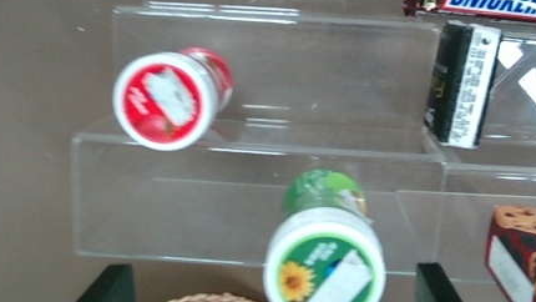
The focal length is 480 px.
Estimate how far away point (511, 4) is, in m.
0.373
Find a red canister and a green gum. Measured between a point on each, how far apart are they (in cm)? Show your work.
Red canister: pixel (168, 97), depth: about 26.6 cm
Green gum: pixel (324, 258), depth: about 21.6 cm
Gap across the image: about 11.2 cm
Depth gap = 26.6 - 21.6 = 5.0 cm
Total distance = sqrt(gap across the image^2 + depth gap^2) = sqrt(11.2^2 + 5.0^2) = 12.3 cm
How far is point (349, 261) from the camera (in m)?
0.215
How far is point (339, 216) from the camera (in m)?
0.225
